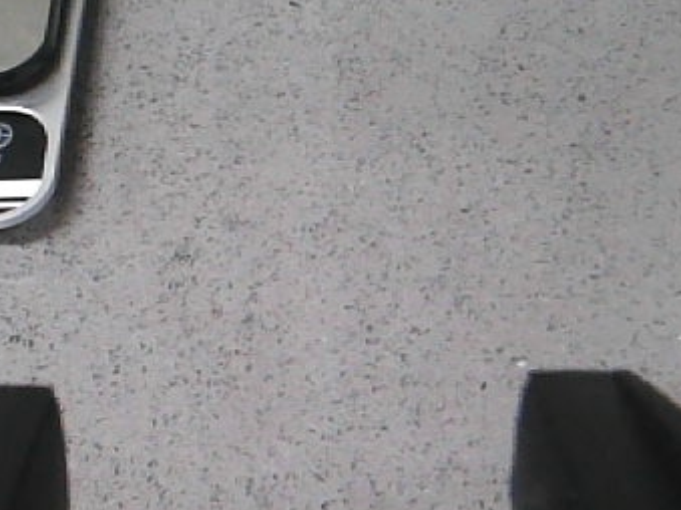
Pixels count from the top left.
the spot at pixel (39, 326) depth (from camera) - 339mm
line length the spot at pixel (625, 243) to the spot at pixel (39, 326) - 209mm
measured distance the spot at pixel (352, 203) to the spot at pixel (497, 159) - 59mm
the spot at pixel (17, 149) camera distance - 352mm
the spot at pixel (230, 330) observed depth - 341mm
